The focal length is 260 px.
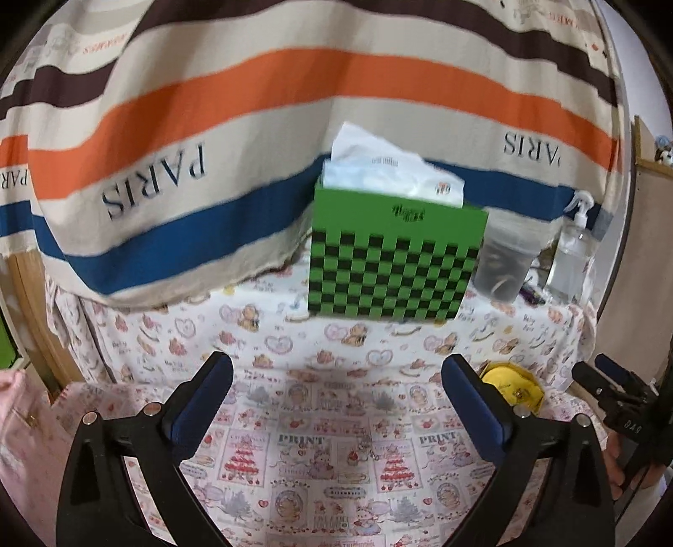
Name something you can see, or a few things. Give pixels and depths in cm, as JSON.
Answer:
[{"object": "printed counter cloth", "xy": [295, 497], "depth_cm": 19.4}, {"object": "green checkered box", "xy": [393, 257], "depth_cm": 24.3}]

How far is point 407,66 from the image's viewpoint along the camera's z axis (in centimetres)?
22.7

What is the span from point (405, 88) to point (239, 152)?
0.215 m

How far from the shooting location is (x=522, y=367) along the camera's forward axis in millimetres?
367

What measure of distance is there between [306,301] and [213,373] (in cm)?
20.6

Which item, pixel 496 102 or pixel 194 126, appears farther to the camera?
pixel 496 102

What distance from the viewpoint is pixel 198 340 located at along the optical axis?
1.016ft

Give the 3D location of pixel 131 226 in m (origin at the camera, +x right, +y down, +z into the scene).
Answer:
(-0.213, -0.057, 0.205)

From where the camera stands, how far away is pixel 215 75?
171 millimetres

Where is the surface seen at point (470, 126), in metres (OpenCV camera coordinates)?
(0.184, -0.208, 0.269)

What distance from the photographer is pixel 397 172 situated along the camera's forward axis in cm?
24.3

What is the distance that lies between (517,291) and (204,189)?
437 mm

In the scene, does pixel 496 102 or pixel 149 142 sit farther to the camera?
pixel 496 102

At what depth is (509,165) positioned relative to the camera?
30.7cm

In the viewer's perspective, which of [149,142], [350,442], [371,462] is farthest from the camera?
[350,442]

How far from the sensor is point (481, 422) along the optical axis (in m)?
0.068

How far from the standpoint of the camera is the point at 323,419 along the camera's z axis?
0.292 metres

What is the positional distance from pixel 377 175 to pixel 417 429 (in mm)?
310
